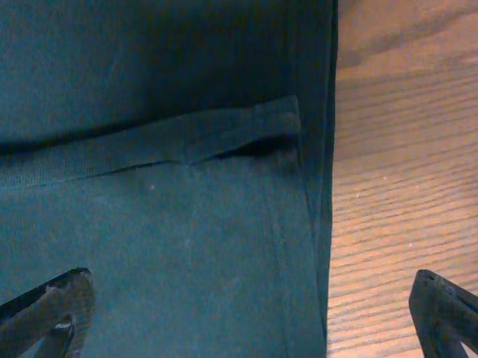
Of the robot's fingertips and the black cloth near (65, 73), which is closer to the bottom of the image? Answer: the robot's fingertips
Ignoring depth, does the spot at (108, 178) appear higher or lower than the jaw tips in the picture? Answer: higher
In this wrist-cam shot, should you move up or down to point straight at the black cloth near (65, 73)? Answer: up
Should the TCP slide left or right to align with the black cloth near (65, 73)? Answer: left
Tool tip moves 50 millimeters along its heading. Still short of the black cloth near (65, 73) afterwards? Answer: yes
